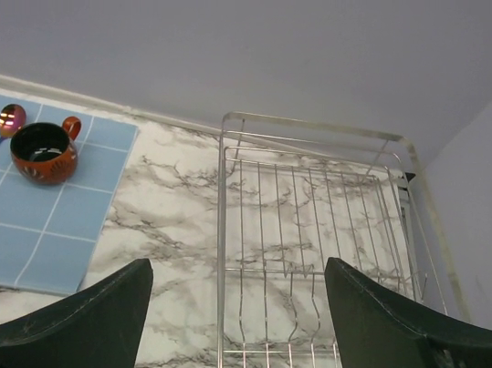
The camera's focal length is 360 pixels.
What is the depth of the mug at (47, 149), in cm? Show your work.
Physical span: about 8.9 cm
Endpoints: (43, 122), (53, 184)
Span in pixels = sqrt((53 - 43)^2 + (184 - 122)^2) = 63 px
Depth = focal length * physical span / span in pixels = 360 * 8.9 / 63 = 50.9 cm
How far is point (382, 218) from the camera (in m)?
0.626
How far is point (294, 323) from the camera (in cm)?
49.8
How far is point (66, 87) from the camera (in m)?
0.610
